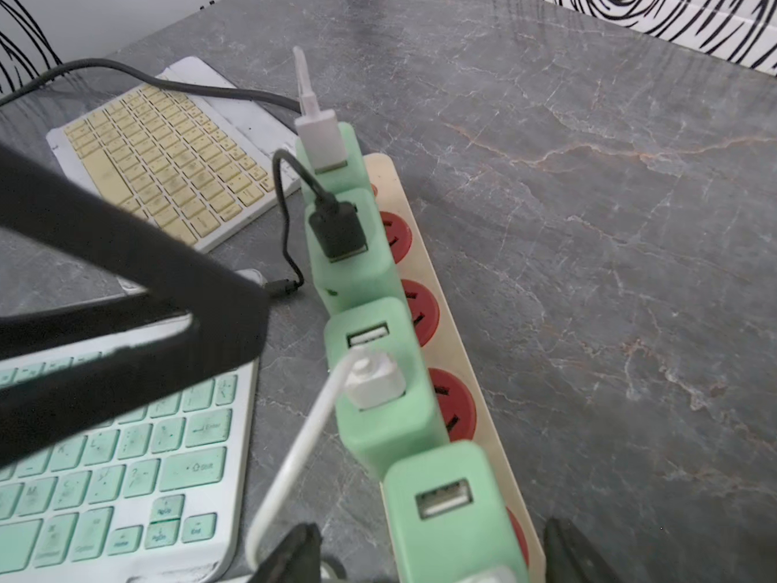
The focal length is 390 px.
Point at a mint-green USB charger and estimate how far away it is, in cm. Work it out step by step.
Position in the image: (452, 544)
Edges: (399, 573), (518, 544)
Span in the image = sqrt((518 - 399)**2 + (573 - 544)**2) = 122 px
Real span ~ 2.5 cm
Distance = focal length * real span / span in the image = 390 * 2.5 / 122 = 8.0 cm
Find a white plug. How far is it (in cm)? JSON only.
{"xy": [318, 127], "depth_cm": 14.2}
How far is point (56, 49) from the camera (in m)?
0.449
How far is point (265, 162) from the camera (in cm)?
28.4
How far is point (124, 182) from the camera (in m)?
0.296
